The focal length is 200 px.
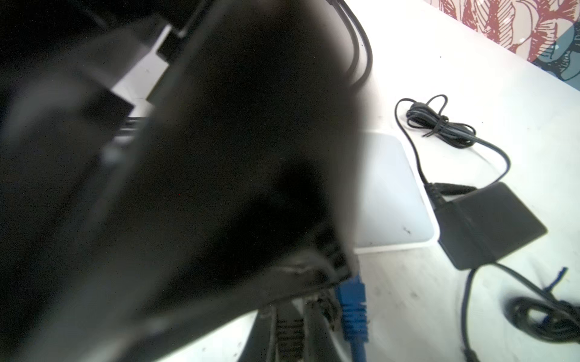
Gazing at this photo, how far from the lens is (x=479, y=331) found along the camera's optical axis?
0.11 metres

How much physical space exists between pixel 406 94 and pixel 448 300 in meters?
0.18

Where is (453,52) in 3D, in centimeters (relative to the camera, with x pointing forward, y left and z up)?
(27.9, -22.6, 16.1)

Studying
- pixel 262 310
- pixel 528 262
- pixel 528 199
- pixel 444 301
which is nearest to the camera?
pixel 262 310

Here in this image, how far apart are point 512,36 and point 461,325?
464 millimetres

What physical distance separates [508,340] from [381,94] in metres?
0.19

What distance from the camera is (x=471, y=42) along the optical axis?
1.006 ft

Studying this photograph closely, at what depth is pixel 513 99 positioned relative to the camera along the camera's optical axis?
0.24 metres

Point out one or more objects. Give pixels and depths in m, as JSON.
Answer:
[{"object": "blue plug", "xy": [352, 308], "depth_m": 0.092}]

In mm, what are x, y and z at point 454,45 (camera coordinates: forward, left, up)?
(294, -240, 180)

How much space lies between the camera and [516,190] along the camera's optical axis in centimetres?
16.7

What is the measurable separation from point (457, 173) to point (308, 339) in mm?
174

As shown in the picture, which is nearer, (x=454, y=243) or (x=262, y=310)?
(x=262, y=310)

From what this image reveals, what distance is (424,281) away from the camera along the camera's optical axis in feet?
0.39

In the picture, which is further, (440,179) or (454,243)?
(440,179)

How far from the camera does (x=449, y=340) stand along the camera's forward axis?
10.5cm

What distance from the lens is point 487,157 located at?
0.596 ft

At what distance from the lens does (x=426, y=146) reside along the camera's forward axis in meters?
0.18
